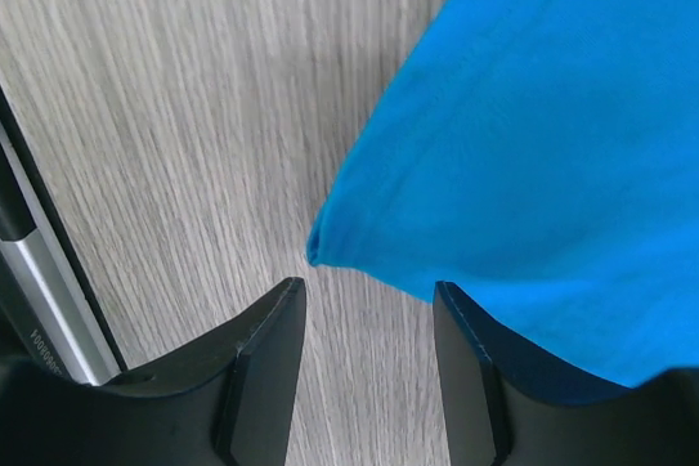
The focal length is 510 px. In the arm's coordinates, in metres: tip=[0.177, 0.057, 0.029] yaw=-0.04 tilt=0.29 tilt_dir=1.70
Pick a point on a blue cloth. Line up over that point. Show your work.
Blue cloth: pixel (569, 156)
Spot straight below the gripper: (369, 259)
Gap right in the picture ≈ 0.056 m
Gap up in the picture ≈ 0.038 m
Picture right, in the arm's axes = (cos(yaw), sin(yaw)) = (cos(-0.04), sin(-0.04)) = (0.999, -0.040)
Picture up, in the arm's axes = (-sin(yaw), cos(yaw)) = (0.040, 0.999)
Move = gap right × picture right + gap up × picture up = 0.056 × (0.999, -0.040) + 0.038 × (0.040, 0.999) = (0.057, 0.036) m
Target = tip + move = (0.177, 0.057) + (0.057, 0.036) = (0.234, 0.093) m
Distance to move = √(0.057² + 0.036²) = 0.067 m
Lined up already (within 0.02 m)? 0.067 ≥ 0.02, so no
